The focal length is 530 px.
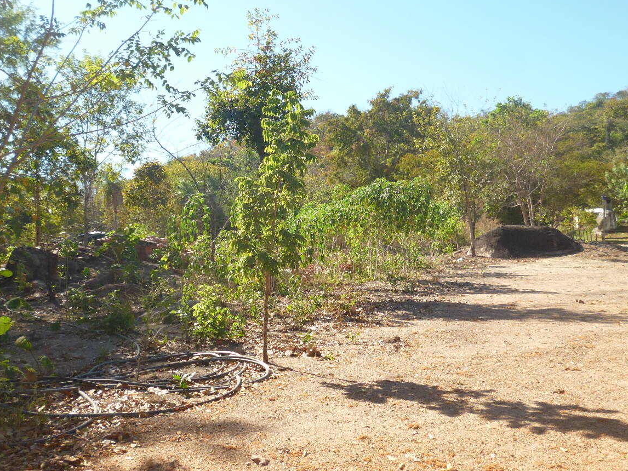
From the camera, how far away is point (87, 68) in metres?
4.90

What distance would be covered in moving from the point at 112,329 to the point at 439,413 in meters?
4.06

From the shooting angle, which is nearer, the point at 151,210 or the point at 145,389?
the point at 145,389

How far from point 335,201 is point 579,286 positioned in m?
5.41

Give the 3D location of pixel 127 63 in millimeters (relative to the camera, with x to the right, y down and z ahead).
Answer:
(-1539, -1426, 4279)

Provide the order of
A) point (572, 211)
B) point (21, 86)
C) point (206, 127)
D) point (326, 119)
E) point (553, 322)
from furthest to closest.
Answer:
point (326, 119)
point (572, 211)
point (206, 127)
point (553, 322)
point (21, 86)

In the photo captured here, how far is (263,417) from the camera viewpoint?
399cm

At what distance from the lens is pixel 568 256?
1820 cm

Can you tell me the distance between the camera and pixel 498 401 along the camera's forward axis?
426cm

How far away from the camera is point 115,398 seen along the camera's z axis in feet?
14.1

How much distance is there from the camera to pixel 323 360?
573 cm

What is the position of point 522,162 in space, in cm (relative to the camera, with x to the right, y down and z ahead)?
(866, -303, 2209)

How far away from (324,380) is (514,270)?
38.7ft

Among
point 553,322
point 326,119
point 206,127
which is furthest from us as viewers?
point 326,119

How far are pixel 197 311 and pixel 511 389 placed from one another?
10.9 feet

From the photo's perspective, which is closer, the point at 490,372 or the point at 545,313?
the point at 490,372

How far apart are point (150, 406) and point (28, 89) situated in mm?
2573

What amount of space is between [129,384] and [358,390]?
6.46 ft

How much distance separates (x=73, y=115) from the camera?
758 centimetres

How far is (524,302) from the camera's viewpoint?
943cm

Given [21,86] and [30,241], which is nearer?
[21,86]

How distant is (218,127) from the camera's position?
10294mm

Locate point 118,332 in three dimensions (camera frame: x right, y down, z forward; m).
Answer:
(-2.34, 1.15, 6.34)
